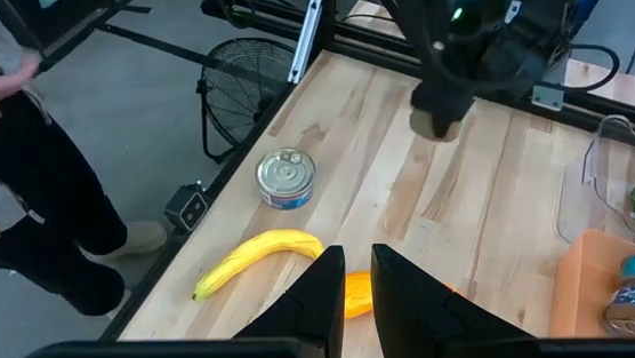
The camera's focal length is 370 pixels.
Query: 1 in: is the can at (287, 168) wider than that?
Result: yes
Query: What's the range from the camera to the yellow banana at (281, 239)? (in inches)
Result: 19
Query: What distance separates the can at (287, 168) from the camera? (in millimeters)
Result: 531
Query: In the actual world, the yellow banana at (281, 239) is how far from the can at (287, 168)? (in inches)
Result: 4
